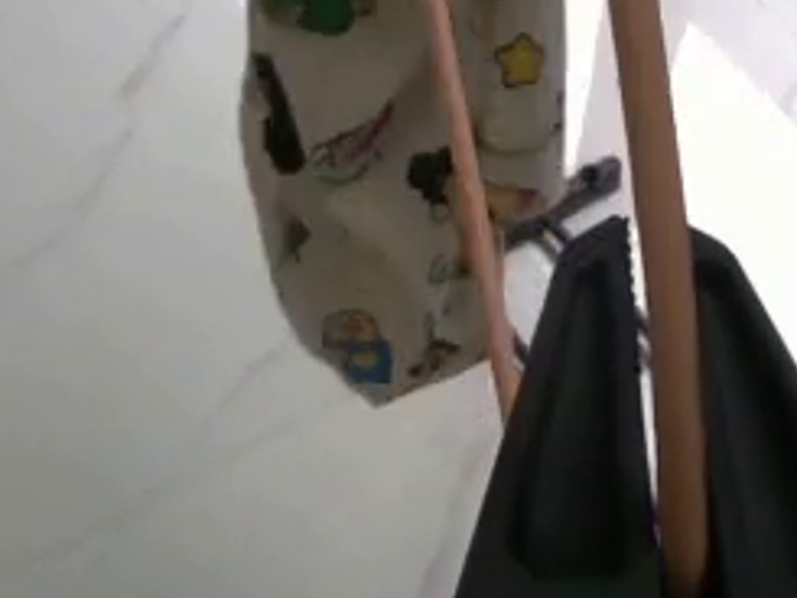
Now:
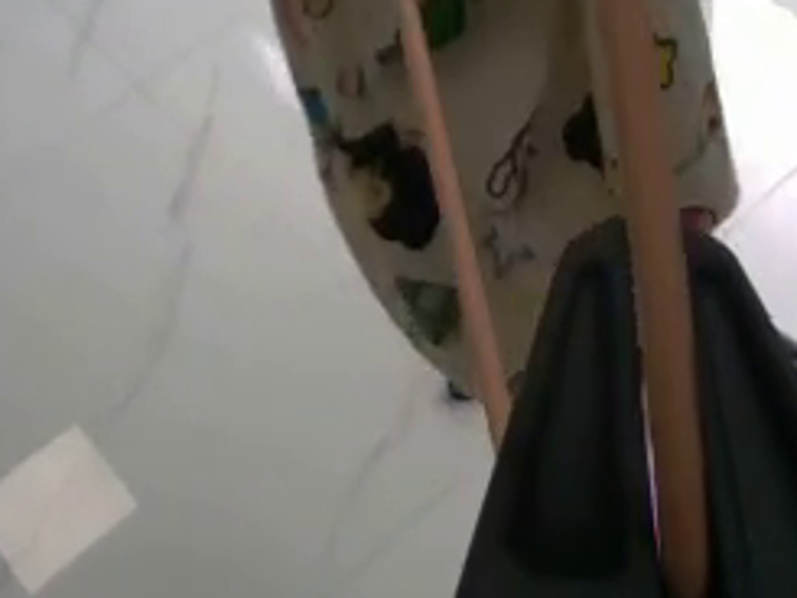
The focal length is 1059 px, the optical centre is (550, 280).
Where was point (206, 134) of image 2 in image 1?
[176, 28]
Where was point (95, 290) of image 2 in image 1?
[29, 145]
